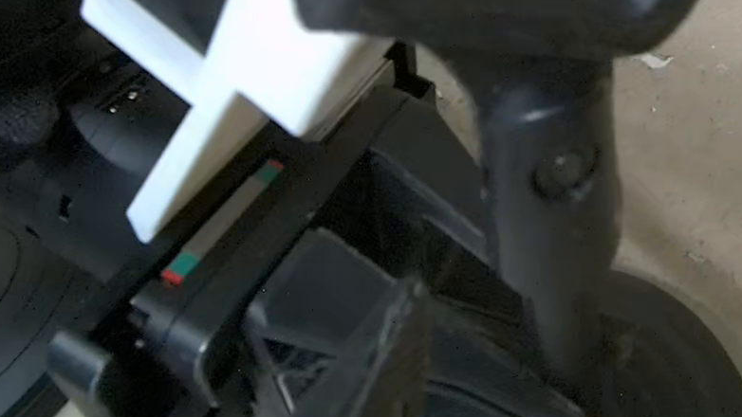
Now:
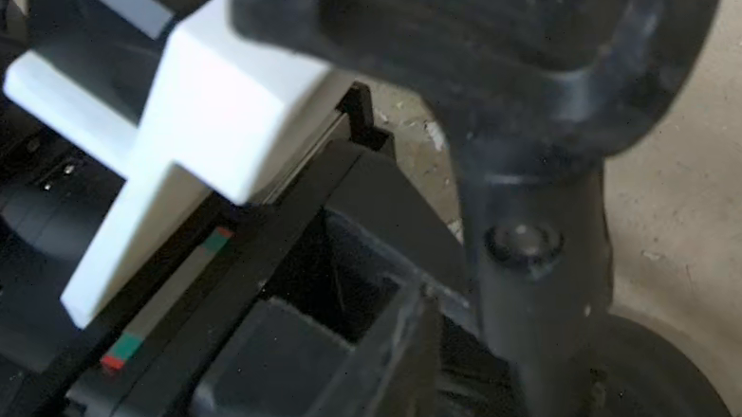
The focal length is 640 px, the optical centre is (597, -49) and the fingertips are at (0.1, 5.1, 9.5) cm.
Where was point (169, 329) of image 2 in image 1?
[224, 250]
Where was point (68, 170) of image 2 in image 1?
[132, 96]
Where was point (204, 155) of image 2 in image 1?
[265, 86]
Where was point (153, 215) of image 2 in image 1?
[215, 140]
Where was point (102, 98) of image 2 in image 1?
[172, 27]
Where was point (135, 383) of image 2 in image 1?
[193, 296]
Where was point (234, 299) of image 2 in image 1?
[285, 227]
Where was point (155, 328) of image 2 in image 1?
[211, 248]
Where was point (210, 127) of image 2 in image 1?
[272, 58]
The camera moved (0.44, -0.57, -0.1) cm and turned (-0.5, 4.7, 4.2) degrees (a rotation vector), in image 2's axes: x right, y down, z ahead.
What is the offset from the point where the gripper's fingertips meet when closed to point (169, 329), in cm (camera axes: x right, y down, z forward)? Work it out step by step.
In image 1: (224, 250)
Lens distortion: small, but non-square pixels can throw off triangulation
Depth ≈ 13.0 cm
Right of the camera ≈ -8.7 cm
Down from the camera ≈ 7.2 cm
From the fingertips = (right, down, depth) - fingertips = (-8.7, 7.2, 13.0) - (0.1, 5.1, 9.5) = (-8.8, 2.1, 3.5) cm
Would the fingertips close on that exact spot? no
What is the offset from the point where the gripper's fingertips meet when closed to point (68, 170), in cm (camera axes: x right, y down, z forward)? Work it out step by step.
In image 1: (132, 96)
Lens distortion: small, but non-square pixels can throw off triangulation
Depth ≈ 16.4 cm
Right of the camera ≈ -13.6 cm
Down from the camera ≈ 5.2 cm
From the fingertips = (right, down, depth) - fingertips = (-13.6, 5.2, 16.4) - (0.1, 5.1, 9.5) = (-13.7, 0.1, 6.9) cm
Would the fingertips close on that exact spot? no
